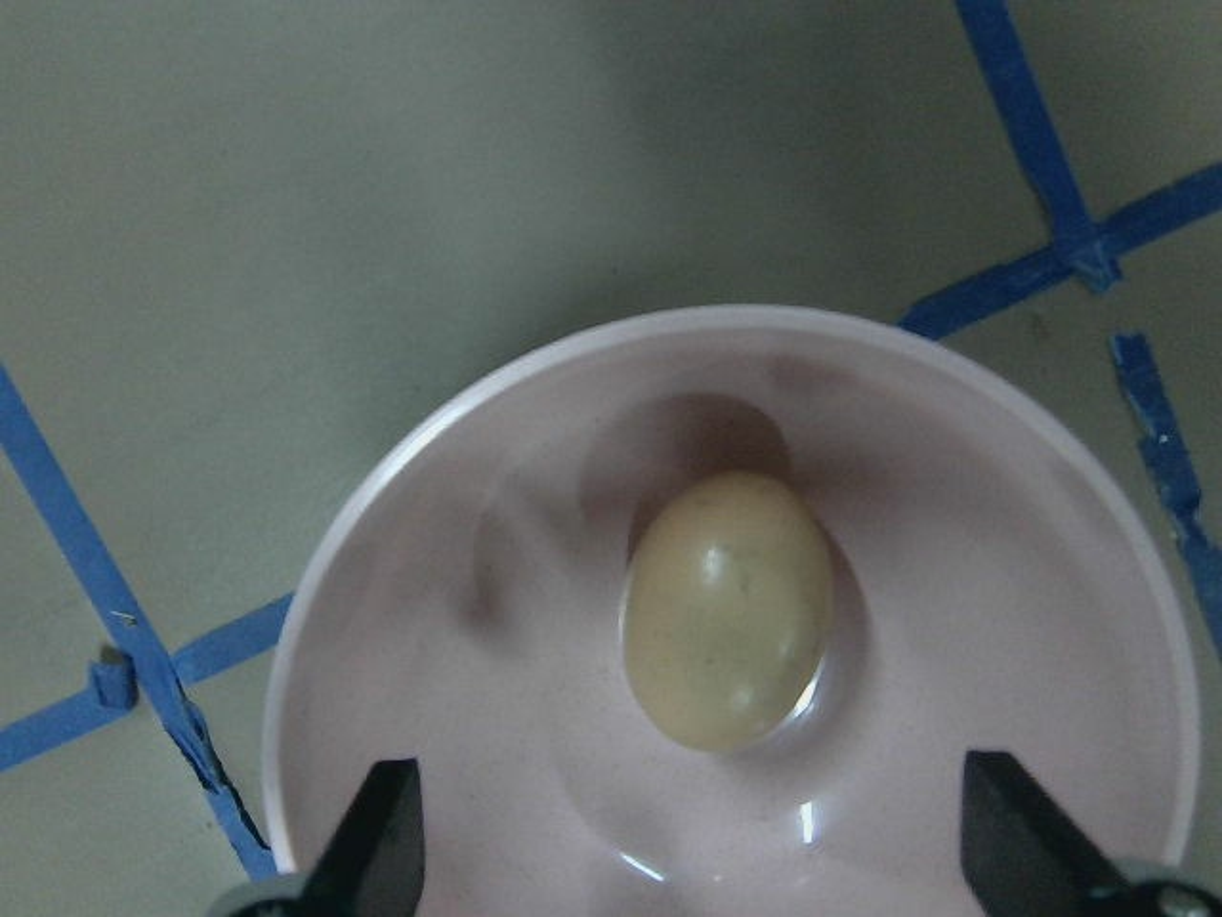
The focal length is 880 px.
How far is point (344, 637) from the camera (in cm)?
15.3
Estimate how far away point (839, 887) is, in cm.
19.1
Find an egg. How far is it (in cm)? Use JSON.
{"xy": [728, 602], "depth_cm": 17.2}
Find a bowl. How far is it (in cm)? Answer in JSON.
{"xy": [1007, 612], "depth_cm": 17.4}
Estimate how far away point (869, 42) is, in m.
0.193
